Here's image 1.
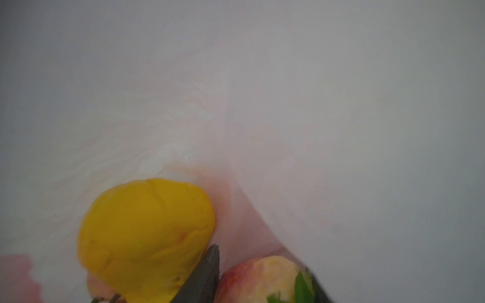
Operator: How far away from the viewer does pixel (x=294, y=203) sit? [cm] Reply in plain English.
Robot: It's roughly 11.9 cm from the lens.
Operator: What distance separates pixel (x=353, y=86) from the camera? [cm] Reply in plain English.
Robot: That's 13.4 cm.
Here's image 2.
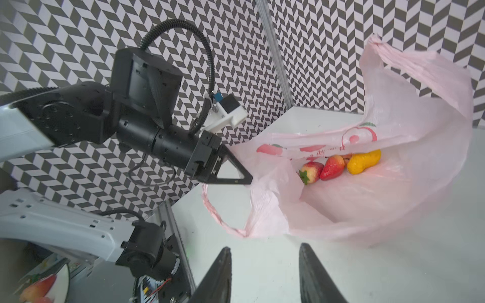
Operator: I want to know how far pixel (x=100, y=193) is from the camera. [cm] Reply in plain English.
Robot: About 59.1 cm.
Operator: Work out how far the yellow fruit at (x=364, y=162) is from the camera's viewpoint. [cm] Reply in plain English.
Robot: It's 40.4 cm away.
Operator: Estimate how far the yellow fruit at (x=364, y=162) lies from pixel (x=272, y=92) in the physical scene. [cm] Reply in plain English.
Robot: Around 55.2 cm, point to point.
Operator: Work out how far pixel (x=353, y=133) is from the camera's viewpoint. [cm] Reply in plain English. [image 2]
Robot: About 32.7 cm.
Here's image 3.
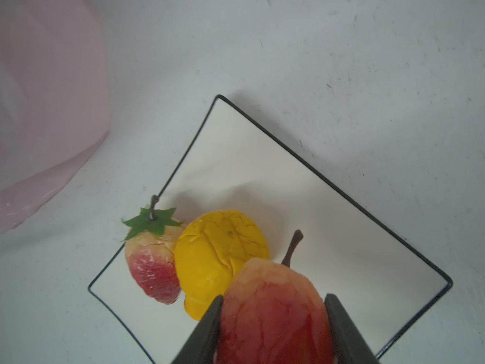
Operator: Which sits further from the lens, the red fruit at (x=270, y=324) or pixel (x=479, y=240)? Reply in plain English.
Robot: Farther: pixel (x=479, y=240)
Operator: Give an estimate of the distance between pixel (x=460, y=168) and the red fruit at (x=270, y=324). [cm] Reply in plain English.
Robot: Best guess: 16.5 cm.
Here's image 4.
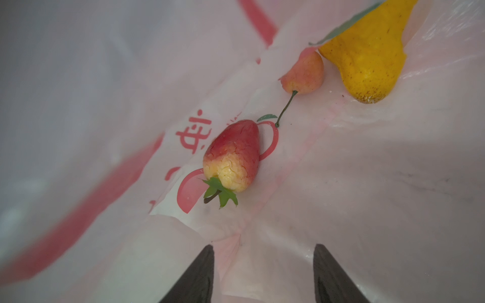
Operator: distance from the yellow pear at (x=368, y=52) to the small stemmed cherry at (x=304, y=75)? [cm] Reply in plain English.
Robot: They're about 5.0 cm apart.
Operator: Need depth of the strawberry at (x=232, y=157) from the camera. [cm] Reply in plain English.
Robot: It's about 13.7 cm away.
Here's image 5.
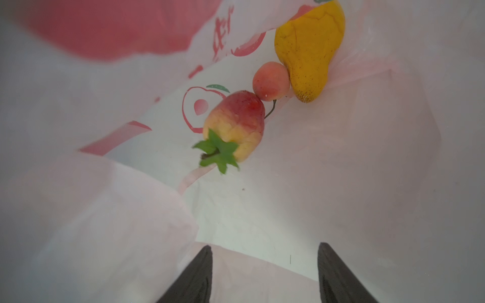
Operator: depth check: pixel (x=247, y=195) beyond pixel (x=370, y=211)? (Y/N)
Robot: Y
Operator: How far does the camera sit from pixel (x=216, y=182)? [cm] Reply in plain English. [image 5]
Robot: About 23.3 cm.
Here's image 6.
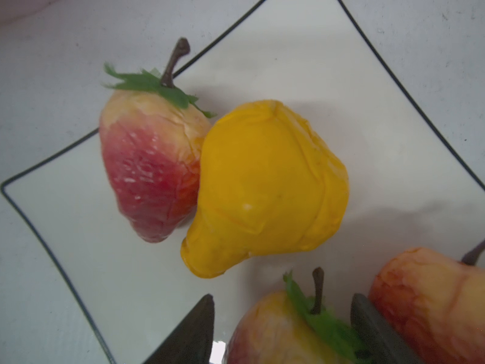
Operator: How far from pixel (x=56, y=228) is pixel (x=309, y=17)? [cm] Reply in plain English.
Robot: About 21.2 cm, straight-line.
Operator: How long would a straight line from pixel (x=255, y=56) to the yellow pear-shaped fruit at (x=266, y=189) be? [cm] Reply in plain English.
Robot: I get 10.4 cm.
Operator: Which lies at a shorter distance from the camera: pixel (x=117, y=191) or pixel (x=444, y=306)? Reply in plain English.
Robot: Pretty sure it's pixel (x=444, y=306).
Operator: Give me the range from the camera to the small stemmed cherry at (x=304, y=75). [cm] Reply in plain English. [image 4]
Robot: About 16.1 cm.
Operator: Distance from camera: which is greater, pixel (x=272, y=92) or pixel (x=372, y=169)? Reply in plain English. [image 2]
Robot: It would be pixel (x=272, y=92).
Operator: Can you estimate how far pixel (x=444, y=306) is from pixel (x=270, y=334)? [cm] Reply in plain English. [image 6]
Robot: approx 5.7 cm
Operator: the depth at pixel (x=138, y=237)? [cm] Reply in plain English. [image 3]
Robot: It's roughly 14.9 cm from the lens.
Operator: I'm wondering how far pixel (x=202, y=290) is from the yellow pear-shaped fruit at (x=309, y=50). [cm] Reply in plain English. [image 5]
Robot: 17.8 cm
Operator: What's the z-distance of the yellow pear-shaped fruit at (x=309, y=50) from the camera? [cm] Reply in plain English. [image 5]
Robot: About 15.0 cm.
